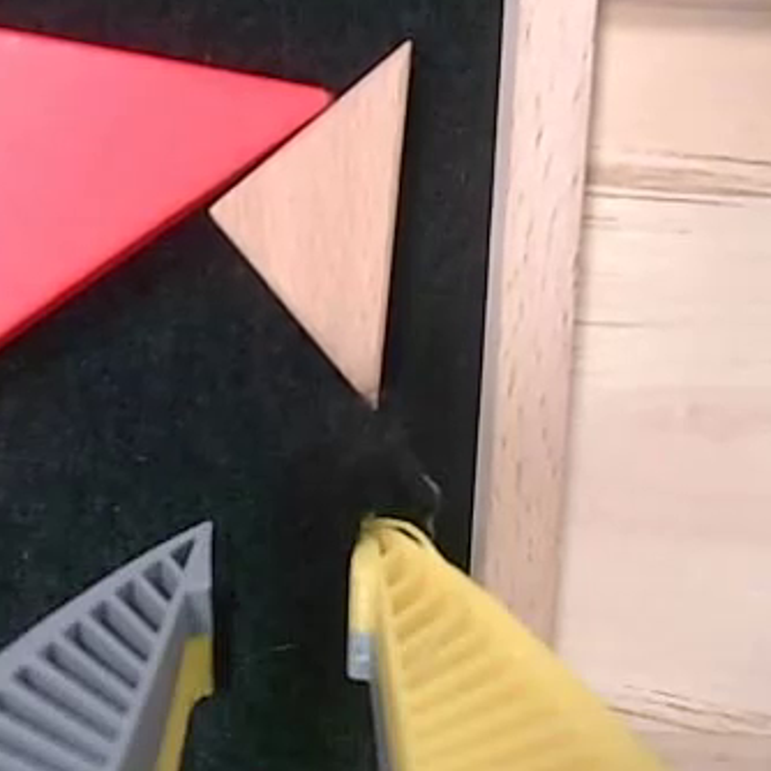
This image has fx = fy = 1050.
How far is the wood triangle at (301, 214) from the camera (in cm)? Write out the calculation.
Real size ≈ 2.4 cm
Edge pixels: (211, 206), (395, 223)
Apparent size = √((395 - 211)² + (223 - 206)²) = 185 px
Distance = focal length · real size / apparent size = 1050 · 2.4 / 185 = 13.6 cm
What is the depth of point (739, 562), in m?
0.145
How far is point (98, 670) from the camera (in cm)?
10.2
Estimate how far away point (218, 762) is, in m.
0.146
